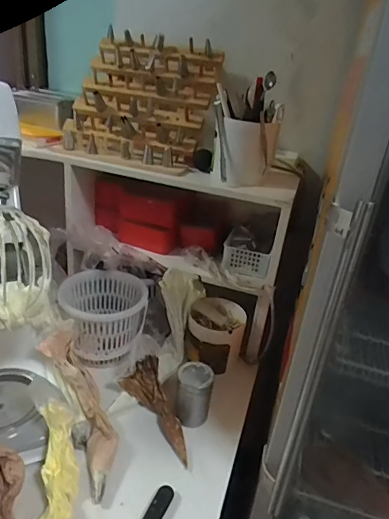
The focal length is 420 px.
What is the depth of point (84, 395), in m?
0.67
